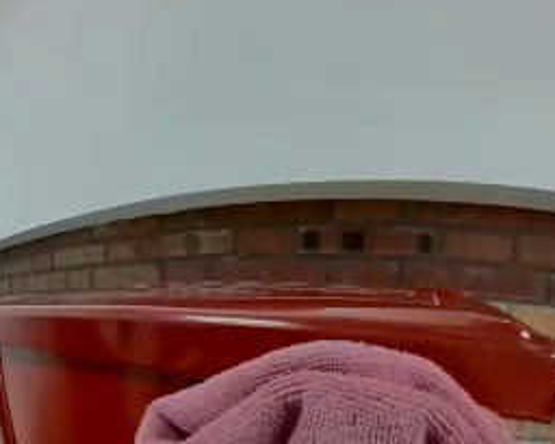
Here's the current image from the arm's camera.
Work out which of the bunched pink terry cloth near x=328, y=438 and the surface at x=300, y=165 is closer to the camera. the bunched pink terry cloth near x=328, y=438
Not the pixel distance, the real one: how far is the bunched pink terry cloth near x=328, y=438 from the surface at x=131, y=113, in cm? about 67 centimeters
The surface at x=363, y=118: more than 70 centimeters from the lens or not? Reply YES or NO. NO
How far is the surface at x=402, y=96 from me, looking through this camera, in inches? about 17 inches
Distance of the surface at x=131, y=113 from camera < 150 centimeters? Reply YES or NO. YES
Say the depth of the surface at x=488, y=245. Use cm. about 46 centimeters
